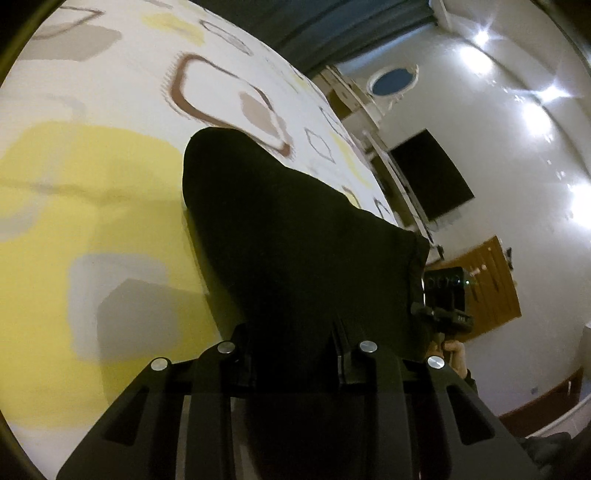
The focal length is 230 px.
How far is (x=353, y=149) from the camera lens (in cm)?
100.8

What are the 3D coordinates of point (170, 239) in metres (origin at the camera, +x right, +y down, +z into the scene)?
(-0.089, -0.004, 0.140)

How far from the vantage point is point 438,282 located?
343 millimetres

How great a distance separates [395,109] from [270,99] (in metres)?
2.492

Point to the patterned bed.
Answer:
(92, 192)

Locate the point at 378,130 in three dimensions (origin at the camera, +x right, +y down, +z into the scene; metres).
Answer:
(0.942, -1.351, 2.271)

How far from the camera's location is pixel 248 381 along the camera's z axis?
6.9 cm

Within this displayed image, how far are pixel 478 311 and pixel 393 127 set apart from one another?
6.863 ft

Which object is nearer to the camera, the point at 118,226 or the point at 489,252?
the point at 118,226

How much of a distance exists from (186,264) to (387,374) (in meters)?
0.137

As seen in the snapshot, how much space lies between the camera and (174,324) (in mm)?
116

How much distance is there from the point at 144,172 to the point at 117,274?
0.281 ft

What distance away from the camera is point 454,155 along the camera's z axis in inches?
68.80

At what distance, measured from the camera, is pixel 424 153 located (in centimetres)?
177.8

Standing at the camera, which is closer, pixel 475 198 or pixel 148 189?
pixel 148 189

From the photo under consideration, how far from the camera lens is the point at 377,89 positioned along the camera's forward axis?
2.311 metres

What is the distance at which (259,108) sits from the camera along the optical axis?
14.67 inches

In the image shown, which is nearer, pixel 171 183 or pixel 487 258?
pixel 171 183
